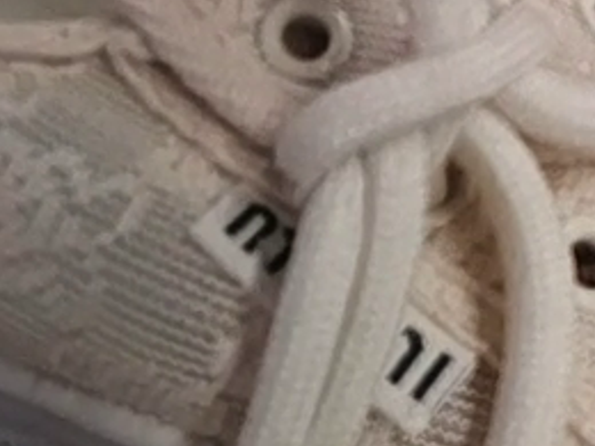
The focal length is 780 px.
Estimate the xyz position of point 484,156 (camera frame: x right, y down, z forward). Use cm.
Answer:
(1.5, -0.6, 6.2)

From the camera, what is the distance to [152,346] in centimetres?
6.1

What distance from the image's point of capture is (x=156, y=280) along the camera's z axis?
0.06 m

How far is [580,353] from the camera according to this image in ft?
0.21

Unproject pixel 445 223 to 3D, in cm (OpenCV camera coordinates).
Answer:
(1.2, 0.0, 6.4)

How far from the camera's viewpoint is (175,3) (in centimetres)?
6.7

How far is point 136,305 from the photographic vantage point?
0.06m

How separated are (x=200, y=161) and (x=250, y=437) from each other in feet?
0.08

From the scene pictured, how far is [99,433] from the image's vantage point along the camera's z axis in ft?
0.21

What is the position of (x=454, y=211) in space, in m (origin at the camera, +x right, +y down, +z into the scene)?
(0.013, -0.001, 0.064)

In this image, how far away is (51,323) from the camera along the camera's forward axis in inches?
2.44

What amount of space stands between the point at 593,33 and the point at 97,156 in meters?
0.05

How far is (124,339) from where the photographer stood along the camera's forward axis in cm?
6.1

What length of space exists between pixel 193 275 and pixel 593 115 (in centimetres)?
3.6

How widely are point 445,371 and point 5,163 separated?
39mm

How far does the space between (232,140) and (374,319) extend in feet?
0.07

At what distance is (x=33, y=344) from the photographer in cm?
6.3

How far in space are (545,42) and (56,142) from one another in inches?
1.62
